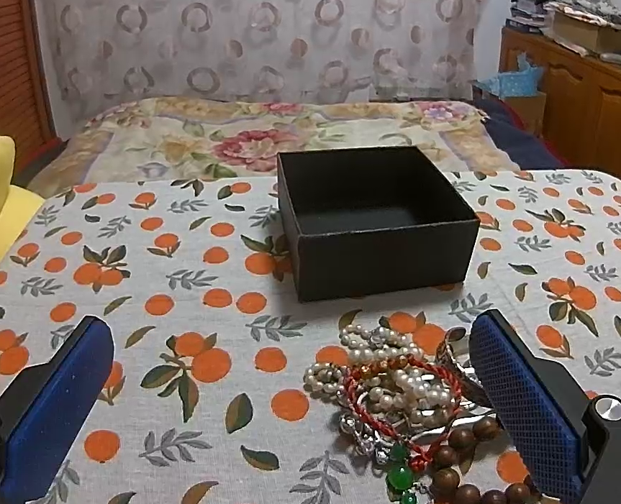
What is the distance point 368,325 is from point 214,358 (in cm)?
10.3

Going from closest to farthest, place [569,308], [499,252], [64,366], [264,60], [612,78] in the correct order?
[64,366] < [569,308] < [499,252] < [612,78] < [264,60]

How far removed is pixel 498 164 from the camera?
3.743 ft

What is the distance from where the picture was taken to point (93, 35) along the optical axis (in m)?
1.804

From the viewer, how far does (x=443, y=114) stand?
144.7cm

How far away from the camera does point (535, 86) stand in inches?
70.77

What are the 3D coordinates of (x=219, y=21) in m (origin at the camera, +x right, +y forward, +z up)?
(-0.432, 1.879, 1.091)

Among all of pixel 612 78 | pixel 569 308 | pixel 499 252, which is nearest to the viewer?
pixel 569 308

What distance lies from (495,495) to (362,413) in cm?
8.3

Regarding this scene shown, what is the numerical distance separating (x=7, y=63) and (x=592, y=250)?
127.9cm

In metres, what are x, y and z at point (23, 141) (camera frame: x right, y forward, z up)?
(-0.799, 1.017, 0.285)

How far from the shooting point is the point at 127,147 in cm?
110.1

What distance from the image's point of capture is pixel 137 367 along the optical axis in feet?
0.842

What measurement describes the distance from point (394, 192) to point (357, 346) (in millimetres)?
181

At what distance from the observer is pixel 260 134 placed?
1304 mm

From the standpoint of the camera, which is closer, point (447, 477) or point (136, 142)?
point (447, 477)

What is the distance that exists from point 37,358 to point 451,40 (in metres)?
2.311

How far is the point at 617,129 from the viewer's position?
1369mm

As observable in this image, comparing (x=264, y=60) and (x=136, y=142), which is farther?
(x=264, y=60)

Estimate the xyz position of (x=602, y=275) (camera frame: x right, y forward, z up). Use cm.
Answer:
(25.5, 32.7, -2.9)

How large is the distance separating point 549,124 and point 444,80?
24.96 inches

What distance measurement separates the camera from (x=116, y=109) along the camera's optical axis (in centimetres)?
131.0

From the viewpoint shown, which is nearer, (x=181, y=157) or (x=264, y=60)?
(x=181, y=157)
